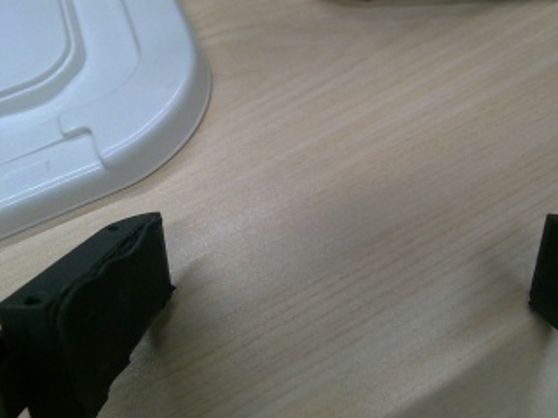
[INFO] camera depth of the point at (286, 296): 9.8cm
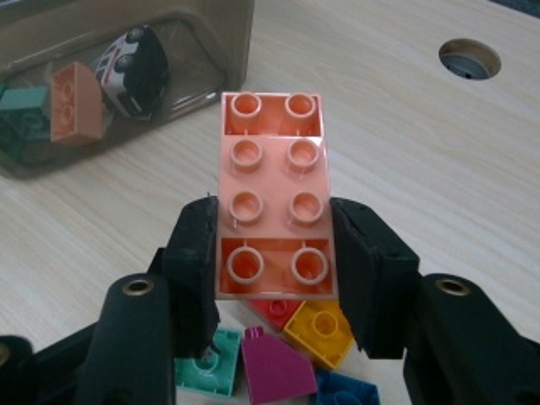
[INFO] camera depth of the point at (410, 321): 7.6cm
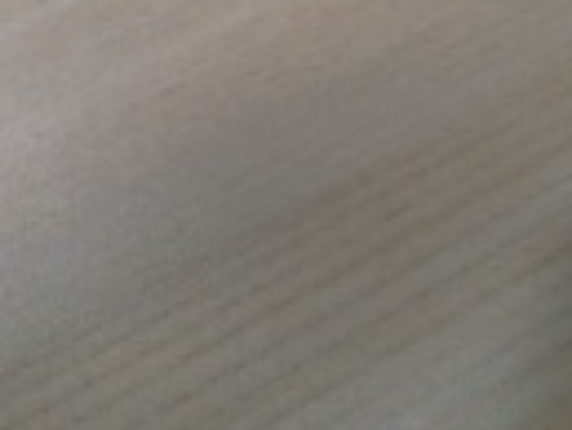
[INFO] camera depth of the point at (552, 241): 10.9cm
